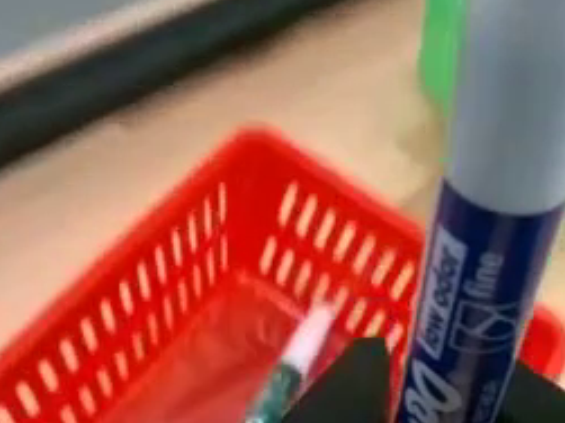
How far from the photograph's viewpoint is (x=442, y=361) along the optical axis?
2.71 inches

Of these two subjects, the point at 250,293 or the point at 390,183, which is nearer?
the point at 250,293

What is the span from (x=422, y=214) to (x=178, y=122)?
10.1cm

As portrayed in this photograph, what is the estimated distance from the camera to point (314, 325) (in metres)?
0.231

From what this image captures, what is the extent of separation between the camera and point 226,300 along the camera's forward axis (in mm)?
245

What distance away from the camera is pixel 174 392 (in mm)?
225

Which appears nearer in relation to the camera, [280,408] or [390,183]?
[280,408]

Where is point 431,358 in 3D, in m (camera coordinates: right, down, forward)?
(0.015, 0.014, 0.069)

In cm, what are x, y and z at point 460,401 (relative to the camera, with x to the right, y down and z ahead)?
(1.8, 1.9, 7.1)

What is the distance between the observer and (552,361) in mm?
188

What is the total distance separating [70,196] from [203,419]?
0.094 m

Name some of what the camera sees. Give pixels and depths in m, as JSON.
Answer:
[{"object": "red basket", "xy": [208, 363], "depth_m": 0.232}, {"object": "marker", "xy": [500, 262], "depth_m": 0.060}]

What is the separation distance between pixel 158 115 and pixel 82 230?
0.059 meters

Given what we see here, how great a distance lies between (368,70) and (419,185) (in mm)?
64

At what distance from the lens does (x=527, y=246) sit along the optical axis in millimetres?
59

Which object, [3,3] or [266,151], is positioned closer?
[266,151]

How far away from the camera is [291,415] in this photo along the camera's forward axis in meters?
0.078

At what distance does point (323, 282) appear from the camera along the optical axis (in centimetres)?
23.8
